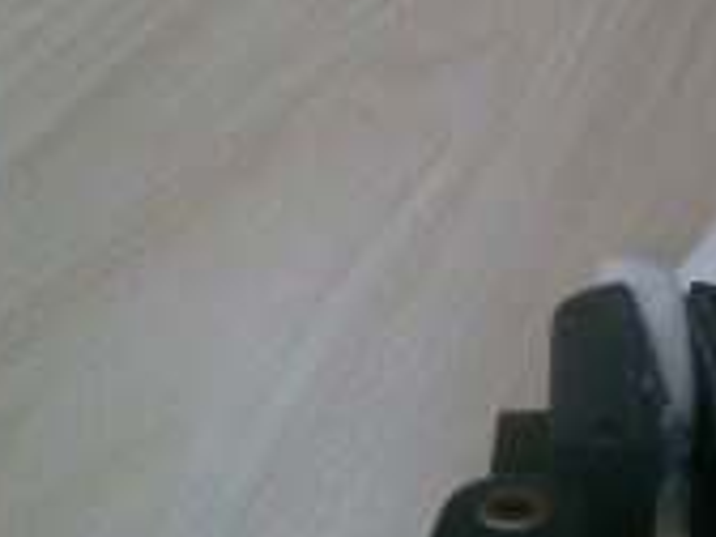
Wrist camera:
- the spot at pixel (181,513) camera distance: 14.2 centimetres.
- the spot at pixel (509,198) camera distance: 17.2 centimetres.
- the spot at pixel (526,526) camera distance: 6.6 centimetres.
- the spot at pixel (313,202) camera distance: 17.1 centimetres.
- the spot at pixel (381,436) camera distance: 14.8 centimetres.
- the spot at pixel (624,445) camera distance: 7.3 centimetres.
